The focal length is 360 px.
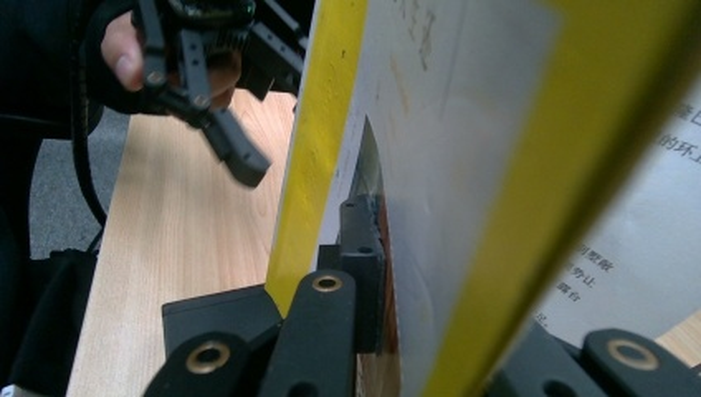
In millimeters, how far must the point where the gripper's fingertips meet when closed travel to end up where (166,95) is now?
130

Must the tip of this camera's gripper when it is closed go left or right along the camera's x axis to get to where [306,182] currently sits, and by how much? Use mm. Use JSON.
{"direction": "left", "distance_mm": 28}

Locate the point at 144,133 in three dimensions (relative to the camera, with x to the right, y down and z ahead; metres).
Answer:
(-0.223, -0.071, 0.389)

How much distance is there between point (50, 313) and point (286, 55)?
231 millimetres

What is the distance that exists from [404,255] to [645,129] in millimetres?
47

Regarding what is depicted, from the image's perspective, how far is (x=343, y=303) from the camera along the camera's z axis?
0.211 ft

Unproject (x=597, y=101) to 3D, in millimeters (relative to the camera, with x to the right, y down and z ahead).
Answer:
(23, -9, 34)

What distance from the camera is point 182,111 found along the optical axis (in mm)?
179

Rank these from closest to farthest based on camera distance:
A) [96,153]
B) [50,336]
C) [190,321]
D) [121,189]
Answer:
1. [190,321]
2. [50,336]
3. [121,189]
4. [96,153]

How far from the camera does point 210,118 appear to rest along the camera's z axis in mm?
185

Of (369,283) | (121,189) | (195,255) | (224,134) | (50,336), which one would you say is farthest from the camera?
(121,189)

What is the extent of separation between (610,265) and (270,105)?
42.8 cm

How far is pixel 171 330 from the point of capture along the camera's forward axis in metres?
0.198

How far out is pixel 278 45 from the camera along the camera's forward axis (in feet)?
0.709

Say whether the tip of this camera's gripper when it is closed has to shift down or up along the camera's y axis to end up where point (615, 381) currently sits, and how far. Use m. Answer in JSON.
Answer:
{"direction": "down", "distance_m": 0.019}

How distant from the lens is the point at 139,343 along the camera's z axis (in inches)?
8.85

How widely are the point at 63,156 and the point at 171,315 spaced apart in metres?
1.356

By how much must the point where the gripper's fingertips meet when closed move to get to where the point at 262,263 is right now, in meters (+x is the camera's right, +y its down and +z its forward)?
(-0.081, 0.047, 0.182)

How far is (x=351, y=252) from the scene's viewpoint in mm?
80

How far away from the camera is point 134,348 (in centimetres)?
22.2

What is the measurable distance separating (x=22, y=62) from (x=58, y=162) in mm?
1145

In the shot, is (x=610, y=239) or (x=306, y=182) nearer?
(x=306, y=182)

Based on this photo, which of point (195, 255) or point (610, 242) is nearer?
point (610, 242)

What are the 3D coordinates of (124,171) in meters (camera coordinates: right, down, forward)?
(-0.212, -0.026, 0.337)

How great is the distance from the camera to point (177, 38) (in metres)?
0.189

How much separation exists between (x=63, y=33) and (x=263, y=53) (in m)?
0.166

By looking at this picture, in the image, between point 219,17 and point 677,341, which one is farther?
point 677,341
